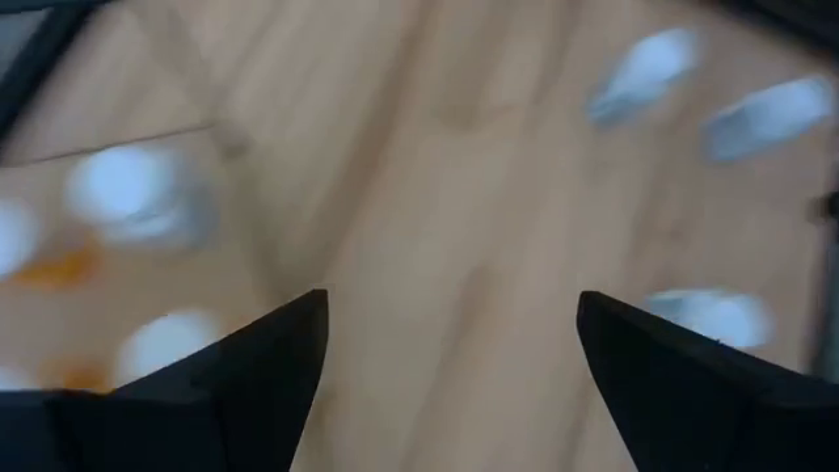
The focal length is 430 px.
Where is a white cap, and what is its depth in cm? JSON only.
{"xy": [121, 182], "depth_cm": 21.6}
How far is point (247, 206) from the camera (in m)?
0.307
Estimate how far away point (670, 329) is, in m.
0.082
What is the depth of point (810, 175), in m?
0.443
